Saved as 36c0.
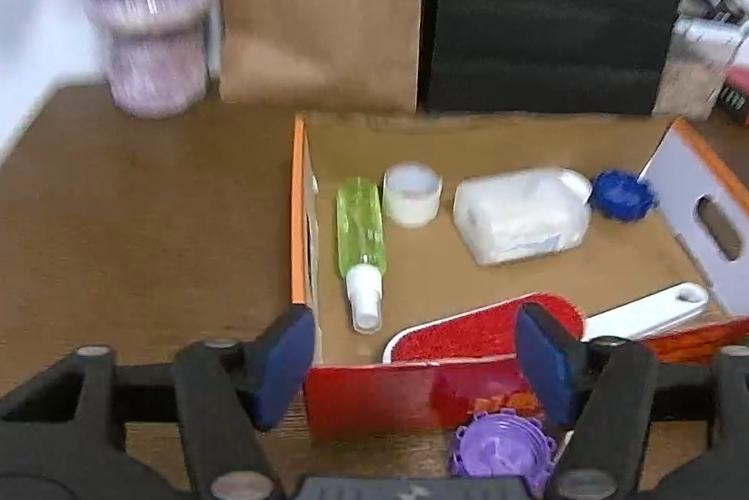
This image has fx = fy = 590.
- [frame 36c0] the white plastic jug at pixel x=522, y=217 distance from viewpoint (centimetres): 41
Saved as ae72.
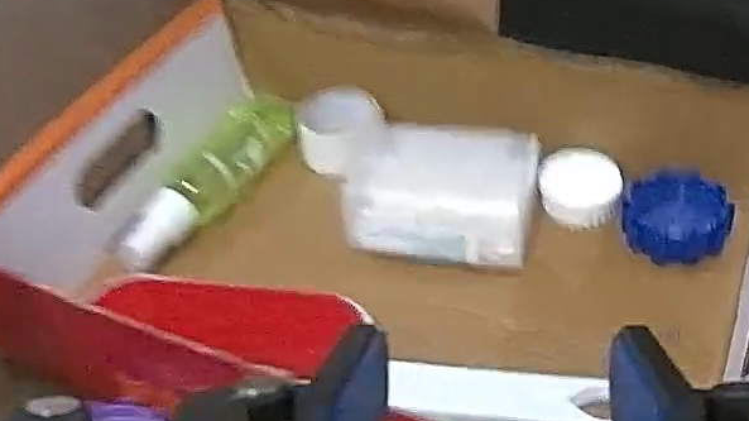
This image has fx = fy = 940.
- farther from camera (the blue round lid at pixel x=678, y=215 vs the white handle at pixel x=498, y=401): blue round lid
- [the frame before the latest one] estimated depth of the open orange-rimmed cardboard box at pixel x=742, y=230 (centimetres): 39
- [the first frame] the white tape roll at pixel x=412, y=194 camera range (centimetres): 44
